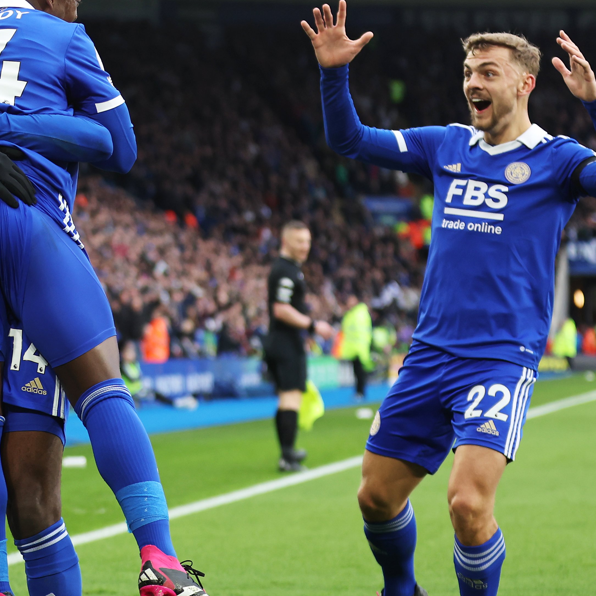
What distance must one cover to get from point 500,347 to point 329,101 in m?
1.11

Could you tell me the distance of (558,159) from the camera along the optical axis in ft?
13.9

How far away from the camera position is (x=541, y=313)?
14.0ft

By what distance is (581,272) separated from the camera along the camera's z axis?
1580 inches

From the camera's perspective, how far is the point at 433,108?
134 feet

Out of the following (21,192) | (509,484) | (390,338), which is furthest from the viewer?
(390,338)

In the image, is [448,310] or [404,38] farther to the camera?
[404,38]

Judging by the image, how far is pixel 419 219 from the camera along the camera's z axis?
39183mm

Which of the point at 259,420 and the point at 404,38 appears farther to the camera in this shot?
the point at 404,38

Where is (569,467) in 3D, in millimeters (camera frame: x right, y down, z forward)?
(2528, 1585, 10901)

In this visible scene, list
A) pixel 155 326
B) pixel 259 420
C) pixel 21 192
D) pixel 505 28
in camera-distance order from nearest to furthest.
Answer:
1. pixel 21 192
2. pixel 259 420
3. pixel 155 326
4. pixel 505 28

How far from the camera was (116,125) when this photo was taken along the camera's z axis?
126 inches

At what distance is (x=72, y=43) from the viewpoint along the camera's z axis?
3174mm

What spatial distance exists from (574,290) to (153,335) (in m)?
25.5

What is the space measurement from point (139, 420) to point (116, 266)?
21.3 metres

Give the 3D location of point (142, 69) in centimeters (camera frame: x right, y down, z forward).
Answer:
(-461, -677, 3481)

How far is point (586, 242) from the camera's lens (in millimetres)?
40153

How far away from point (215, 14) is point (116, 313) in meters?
22.5

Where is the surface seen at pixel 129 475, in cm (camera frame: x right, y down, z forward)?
(-44, 46, 300)

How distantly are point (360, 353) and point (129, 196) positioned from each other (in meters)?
10.5

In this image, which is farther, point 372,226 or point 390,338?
point 372,226

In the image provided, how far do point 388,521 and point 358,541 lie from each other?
2.78 metres

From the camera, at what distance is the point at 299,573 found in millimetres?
5997
